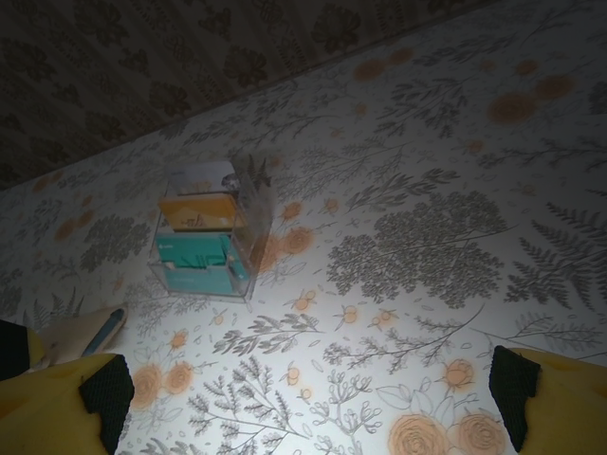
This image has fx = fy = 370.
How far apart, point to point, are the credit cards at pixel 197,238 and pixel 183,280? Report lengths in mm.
54

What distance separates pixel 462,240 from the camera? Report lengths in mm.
307

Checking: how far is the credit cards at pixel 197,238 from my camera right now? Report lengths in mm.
355

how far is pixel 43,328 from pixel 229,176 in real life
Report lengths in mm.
331

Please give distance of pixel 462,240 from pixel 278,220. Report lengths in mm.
185

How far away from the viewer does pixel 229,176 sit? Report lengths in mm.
364

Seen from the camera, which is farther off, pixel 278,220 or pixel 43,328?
pixel 43,328

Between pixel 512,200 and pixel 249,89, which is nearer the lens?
pixel 512,200

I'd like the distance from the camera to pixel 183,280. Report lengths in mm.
379

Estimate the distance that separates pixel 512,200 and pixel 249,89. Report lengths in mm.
419

